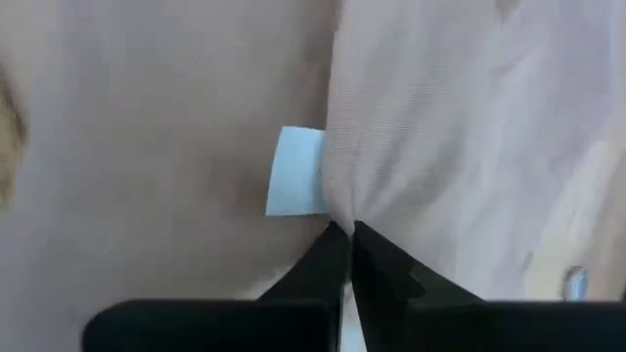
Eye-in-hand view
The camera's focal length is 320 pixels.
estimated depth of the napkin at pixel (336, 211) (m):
0.105
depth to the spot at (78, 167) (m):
0.092
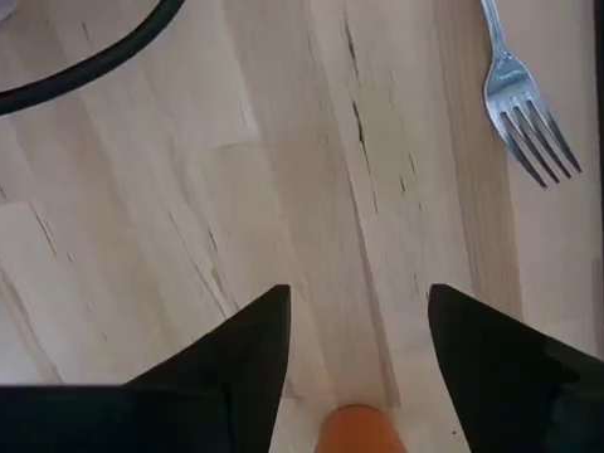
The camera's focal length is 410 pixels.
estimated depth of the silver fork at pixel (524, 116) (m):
0.215
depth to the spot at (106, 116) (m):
0.229
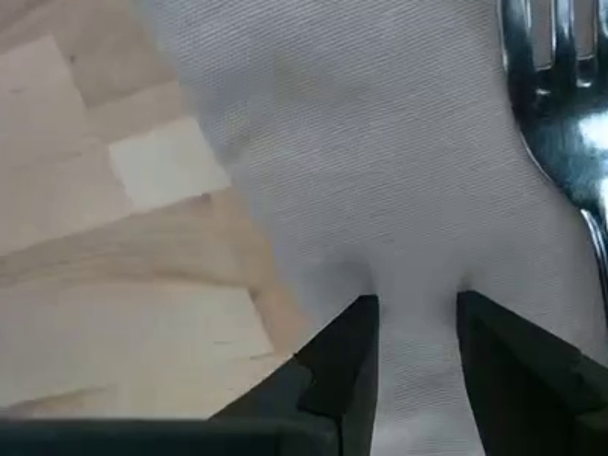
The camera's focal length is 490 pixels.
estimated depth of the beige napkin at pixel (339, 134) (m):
0.106
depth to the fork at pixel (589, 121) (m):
0.087
